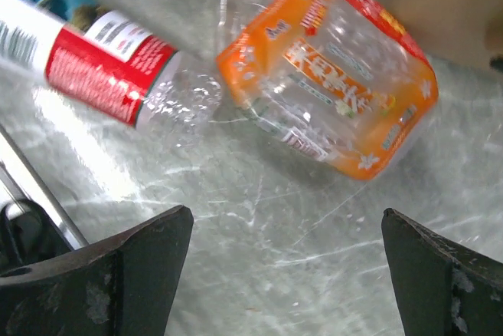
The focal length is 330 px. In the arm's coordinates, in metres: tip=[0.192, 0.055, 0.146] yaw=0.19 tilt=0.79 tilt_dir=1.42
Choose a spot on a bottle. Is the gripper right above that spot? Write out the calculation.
Bottle: pixel (53, 36)
Going straight down, the gripper lands at: (241, 170)
Error right in the picture ≈ -0.109 m
Error up in the picture ≈ 0.085 m
Picture right, in the arm's axes = (cos(yaw), sin(yaw)) = (cos(0.19), sin(0.19)) = (0.982, 0.189)
Picture up, in the arm's axes = (-sin(yaw), cos(yaw)) = (-0.189, 0.982)
Move = error right * picture right + error up * picture up = -0.109 * (0.982, 0.189) + 0.085 * (-0.189, 0.982) = (-0.123, 0.063) m
Target = tip + move = (0.192, 0.055) + (-0.123, 0.063) = (0.069, 0.118) m
Length of the move = sqrt((-0.123)^2 + 0.063^2) = 0.138 m
Lined up (within 0.02 m)? 0.138 >= 0.02, so no
